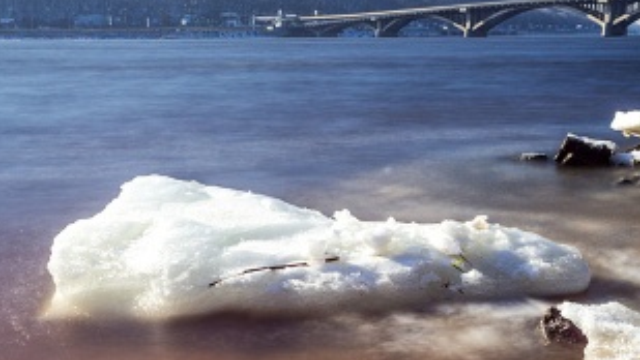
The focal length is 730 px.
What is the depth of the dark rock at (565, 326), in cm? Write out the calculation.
Edge pixels: (546, 310), (585, 345)
Actual span ≈ 33.1 cm
Apparent span = sqrt((585 - 546)^2 + (345 - 310)^2) = 52 px
Depth = focal length * actual span / apparent span = 730 * 33.1 / 52 = 464.7 cm
